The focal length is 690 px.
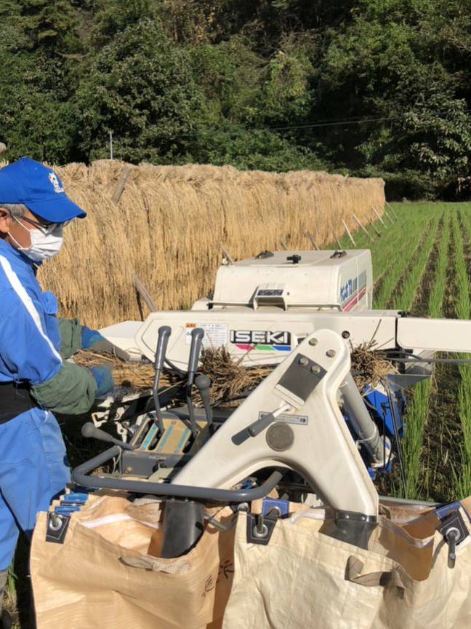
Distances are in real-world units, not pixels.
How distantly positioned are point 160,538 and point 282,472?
17.9 inches

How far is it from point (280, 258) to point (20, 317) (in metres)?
2.70

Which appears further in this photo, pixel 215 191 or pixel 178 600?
pixel 215 191

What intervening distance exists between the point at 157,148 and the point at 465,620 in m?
29.4

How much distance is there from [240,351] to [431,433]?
2.41 meters

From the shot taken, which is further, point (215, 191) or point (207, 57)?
point (207, 57)

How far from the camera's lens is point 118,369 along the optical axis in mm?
3165

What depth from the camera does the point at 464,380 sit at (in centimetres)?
549

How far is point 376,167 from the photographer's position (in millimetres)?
37100

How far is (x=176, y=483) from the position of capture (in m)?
2.06

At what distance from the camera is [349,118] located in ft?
134

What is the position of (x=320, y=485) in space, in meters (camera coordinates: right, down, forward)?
(0.24, 0.48, 1.95)

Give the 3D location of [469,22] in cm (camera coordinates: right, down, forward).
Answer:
(1162, -1445, 3459)

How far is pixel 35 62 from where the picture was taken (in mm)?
39132

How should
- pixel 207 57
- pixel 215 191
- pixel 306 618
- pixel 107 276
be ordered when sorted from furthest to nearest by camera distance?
1. pixel 207 57
2. pixel 215 191
3. pixel 107 276
4. pixel 306 618

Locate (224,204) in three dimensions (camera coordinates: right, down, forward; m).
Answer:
(-0.17, -1.68, 10.55)

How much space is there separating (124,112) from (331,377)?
28760 millimetres

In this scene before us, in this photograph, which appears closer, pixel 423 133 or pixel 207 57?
pixel 423 133

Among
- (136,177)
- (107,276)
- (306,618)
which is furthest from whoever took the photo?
(136,177)

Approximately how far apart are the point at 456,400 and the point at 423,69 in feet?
108

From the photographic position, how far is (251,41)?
177 feet

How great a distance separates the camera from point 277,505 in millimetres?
1883

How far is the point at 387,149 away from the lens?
37215 millimetres
